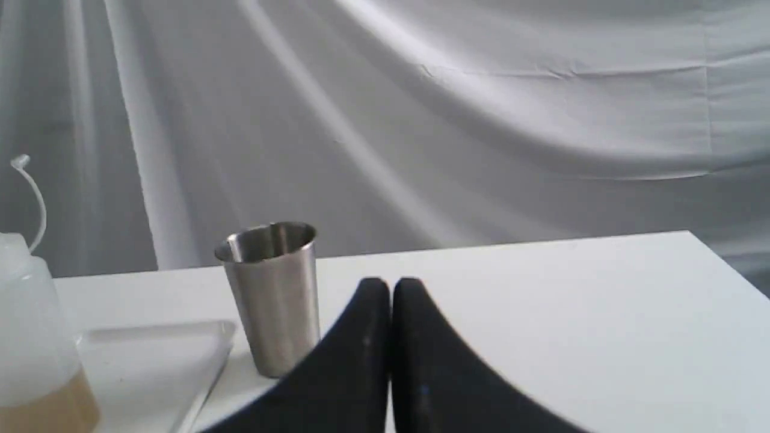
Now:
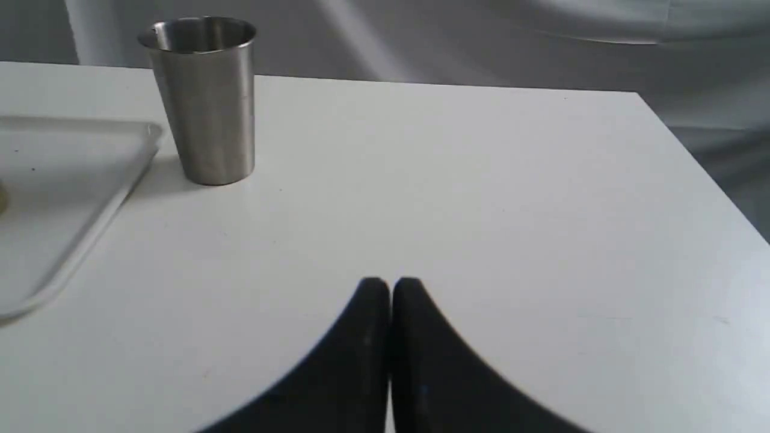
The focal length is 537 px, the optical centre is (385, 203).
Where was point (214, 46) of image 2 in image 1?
[280, 249]
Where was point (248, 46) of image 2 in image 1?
[310, 246]
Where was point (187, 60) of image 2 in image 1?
[258, 268]
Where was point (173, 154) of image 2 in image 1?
[246, 349]
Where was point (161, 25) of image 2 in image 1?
[234, 237]
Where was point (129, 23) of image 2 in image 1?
[204, 219]
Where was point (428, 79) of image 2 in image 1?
[482, 235]
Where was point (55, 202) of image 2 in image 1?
[139, 413]
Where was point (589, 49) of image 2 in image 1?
[637, 187]
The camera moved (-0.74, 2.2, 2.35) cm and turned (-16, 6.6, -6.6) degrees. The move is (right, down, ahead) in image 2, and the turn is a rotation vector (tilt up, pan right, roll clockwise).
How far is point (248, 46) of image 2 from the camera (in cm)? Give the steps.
Same point in image 1: (310, 246)
Lens distortion: small
Corrected for the turn = (310, 246) rotated by (16, -6.6, 6.6) degrees = (247, 81)
Parallax in y = 81 - 46 = 35 px
Pixels from centre = 81 - 203 = -122 px
Depth = (focal length * move down - pixels from centre * move ahead) / parallax = (537 * 2.2 - (-122) * 2.35) / 35 = (1181.4 - (-286.7)) / 35 = 1468.1 / 35 = 41.9 cm
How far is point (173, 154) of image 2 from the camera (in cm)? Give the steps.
Same point in image 1: (246, 349)
Lens distortion: small
Corrected for the turn = (246, 349) rotated by (16, -6.6, 6.6) degrees = (176, 178)
Parallax in y = 178 - 154 = 24 px
Pixels from centre = 178 - 203 = -25 px
Depth = (focal length * move down - pixels from centre * move ahead) / parallax = (537 * 2.2 - (-25) * 2.35) / 24 = (1181.4 - (-58.75)) / 24 = 1240.15 / 24 = 51.7 cm
